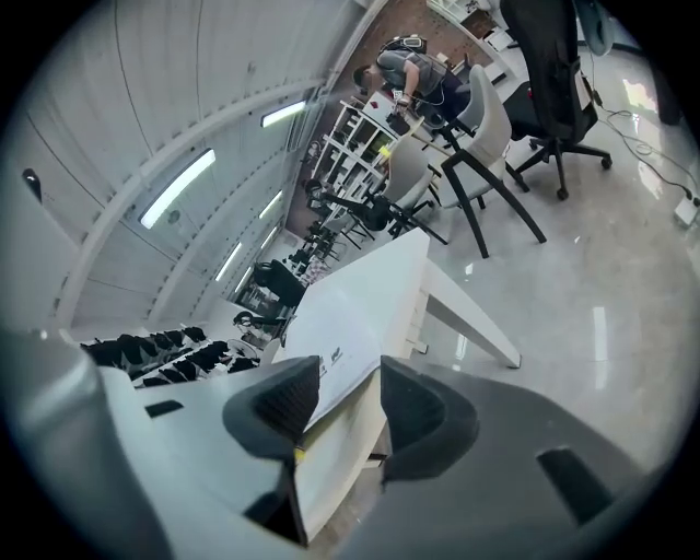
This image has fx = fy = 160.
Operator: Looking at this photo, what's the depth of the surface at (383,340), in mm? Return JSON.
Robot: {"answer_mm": 133}
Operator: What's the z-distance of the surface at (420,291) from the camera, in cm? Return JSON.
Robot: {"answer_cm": 19.7}
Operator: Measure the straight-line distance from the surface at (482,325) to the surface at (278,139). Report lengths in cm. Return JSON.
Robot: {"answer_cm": 459.4}
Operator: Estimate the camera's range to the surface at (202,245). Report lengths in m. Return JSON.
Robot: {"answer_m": 2.652}
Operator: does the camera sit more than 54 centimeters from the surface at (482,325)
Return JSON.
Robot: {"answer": false}
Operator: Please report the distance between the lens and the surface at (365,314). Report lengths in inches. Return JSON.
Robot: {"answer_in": 7.3}
